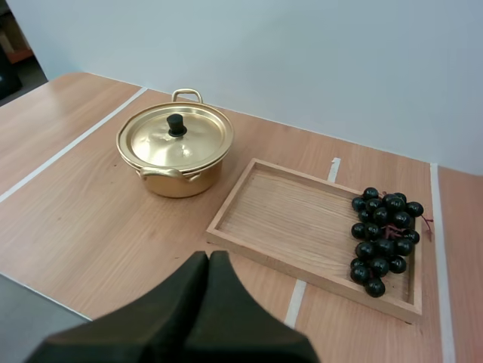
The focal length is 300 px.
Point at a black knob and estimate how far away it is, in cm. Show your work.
Position in the image: (177, 125)
Edge pixels: (175, 113), (178, 136)
Span in the image = sqrt((178 - 175)**2 + (136 - 113)**2) = 23 px
Physical span ~ 3.2 cm
Depth = focal length * physical span / span in the image = 300 * 3.2 / 23 = 41.7 cm
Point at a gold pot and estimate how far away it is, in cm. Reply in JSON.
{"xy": [175, 148], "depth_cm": 40.9}
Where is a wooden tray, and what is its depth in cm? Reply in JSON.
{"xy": [290, 222], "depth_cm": 40.9}
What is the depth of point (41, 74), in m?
2.056
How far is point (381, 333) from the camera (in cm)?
31.8
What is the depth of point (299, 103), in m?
0.546
